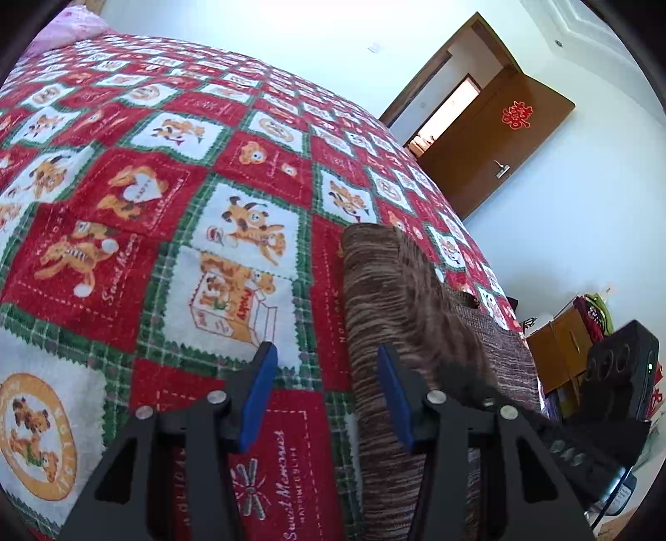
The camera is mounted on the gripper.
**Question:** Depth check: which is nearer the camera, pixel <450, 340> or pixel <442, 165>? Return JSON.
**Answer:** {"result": "pixel <450, 340>"}

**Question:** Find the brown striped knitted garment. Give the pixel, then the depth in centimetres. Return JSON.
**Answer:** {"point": [383, 283], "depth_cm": 16.4}

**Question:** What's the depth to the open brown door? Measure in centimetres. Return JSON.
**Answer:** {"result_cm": 160.0}

